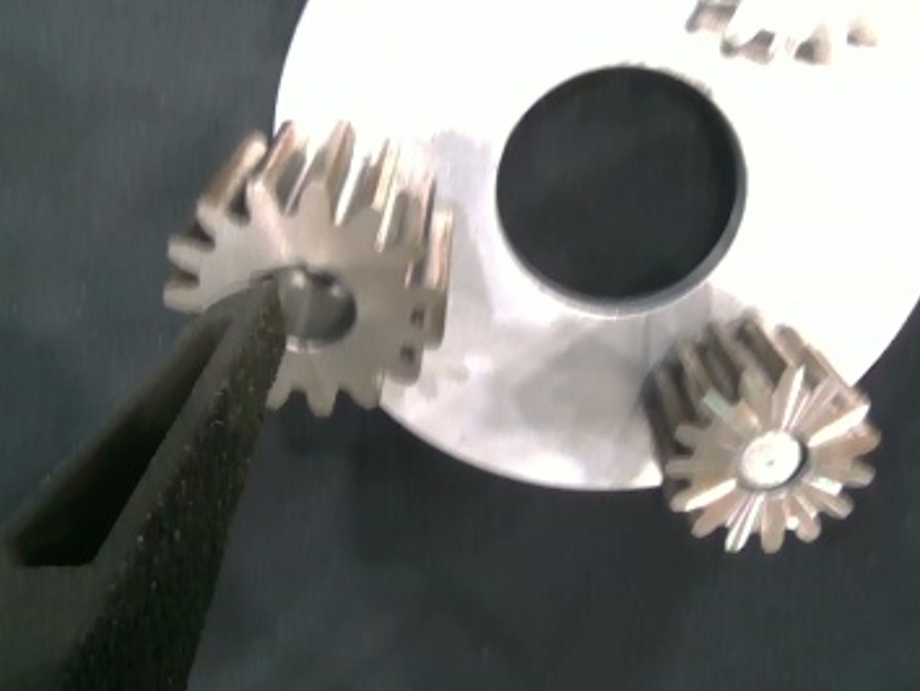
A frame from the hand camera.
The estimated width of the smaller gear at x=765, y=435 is 0.040 metres.
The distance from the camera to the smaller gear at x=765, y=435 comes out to 0.164 metres.
